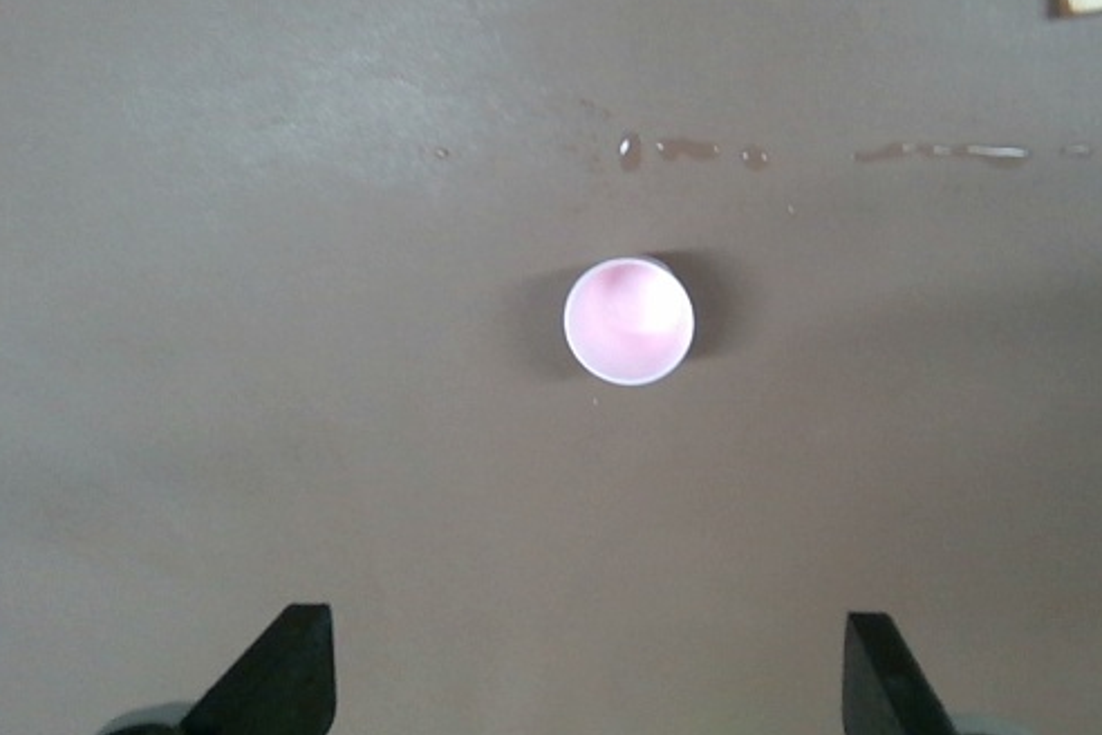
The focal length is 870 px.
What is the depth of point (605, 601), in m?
0.659
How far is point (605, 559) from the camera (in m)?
0.651
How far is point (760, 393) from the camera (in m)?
0.616
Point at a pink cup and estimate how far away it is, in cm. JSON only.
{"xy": [626, 310], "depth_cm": 60.2}
